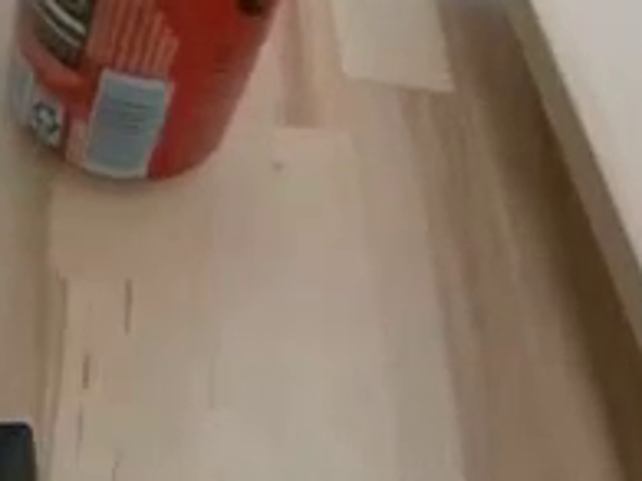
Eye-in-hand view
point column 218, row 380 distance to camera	27.5cm
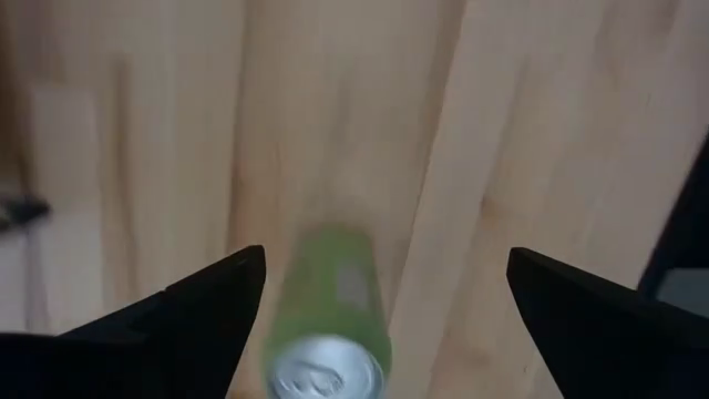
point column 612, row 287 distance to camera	7.7cm
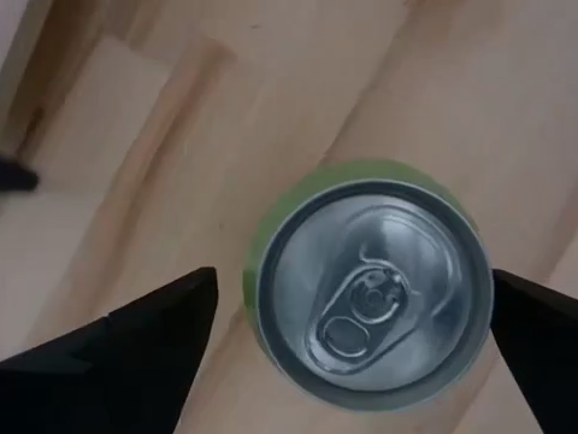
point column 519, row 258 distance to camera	20.4cm
